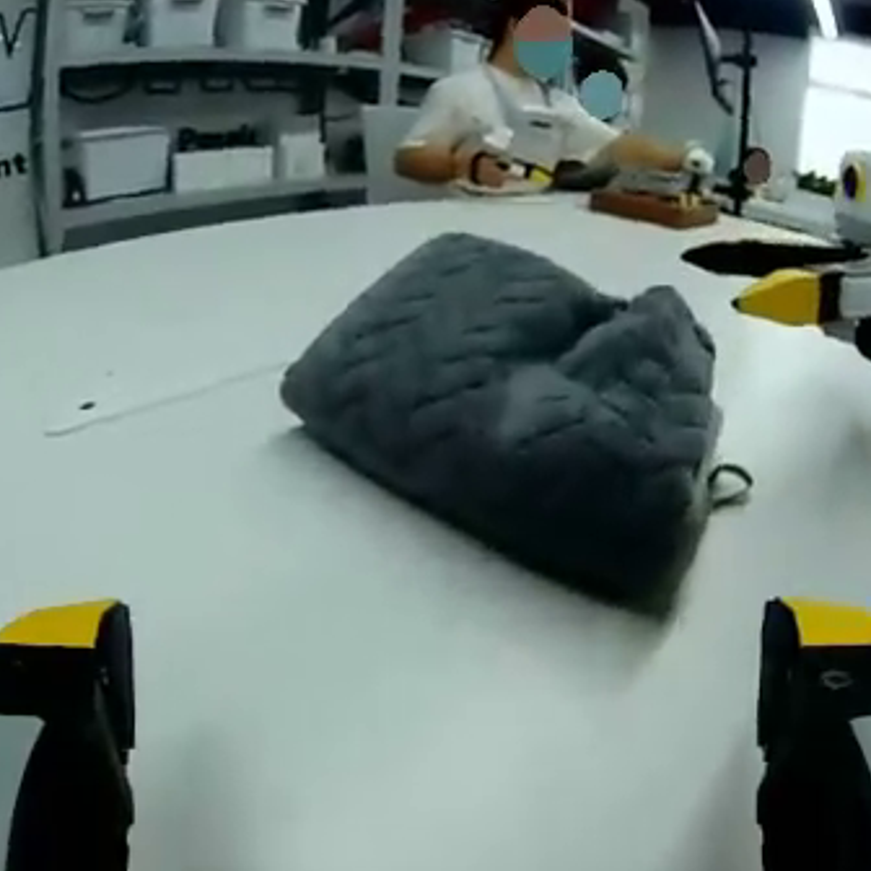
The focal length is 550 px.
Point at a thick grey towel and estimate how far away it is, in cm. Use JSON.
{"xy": [524, 405], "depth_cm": 20.8}
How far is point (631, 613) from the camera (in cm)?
17.6
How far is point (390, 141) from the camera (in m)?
1.653
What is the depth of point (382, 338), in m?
0.250
